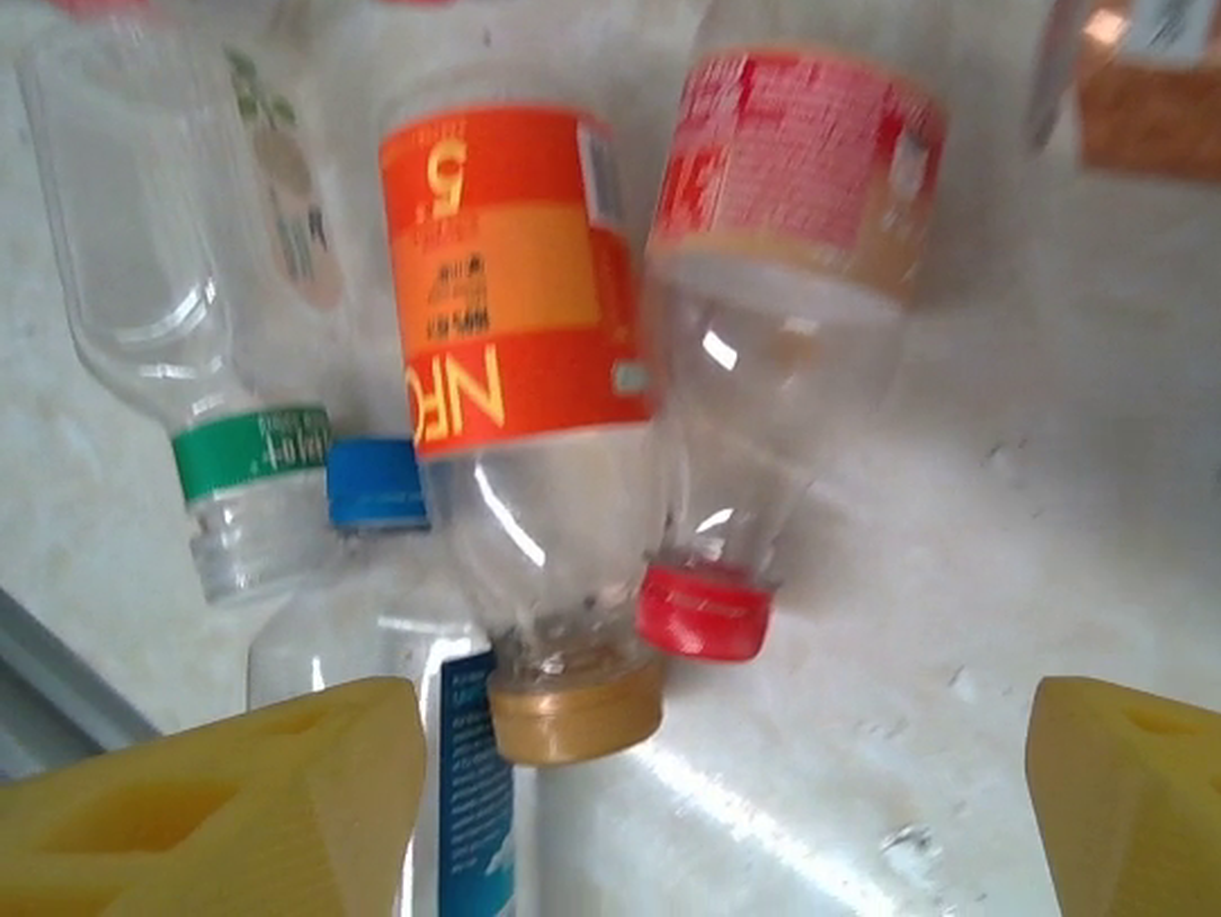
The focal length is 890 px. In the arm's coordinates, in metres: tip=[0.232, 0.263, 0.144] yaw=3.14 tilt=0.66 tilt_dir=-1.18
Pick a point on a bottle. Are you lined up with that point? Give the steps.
Bottle: at (798, 194)
Where the gripper would land if lowered straight down: (877, 607)
Offset right in the image ≈ -0.006 m
Offset up in the image ≈ 0.085 m
Image right, in the arm's axes = (cos(yaw), sin(yaw)) = (cos(3.14), sin(3.14)) = (-1.000, 0.002)
Image up, in the arm's axes = (-sin(yaw), cos(yaw)) = (-0.002, -1.000)
Move = offset right × image right + offset up × image up = -0.006 × (-1.000, 0.002) + 0.085 × (-0.002, -1.000) = (0.006, -0.085) m
Goal = tip + move = (0.232, 0.263) + (0.006, -0.085) = (0.238, 0.178) m
Distance to move = √(0.006² + (-0.085)²) = 0.085 m
Lined up (within 0.02 m)? 0.085 ≥ 0.02, so no
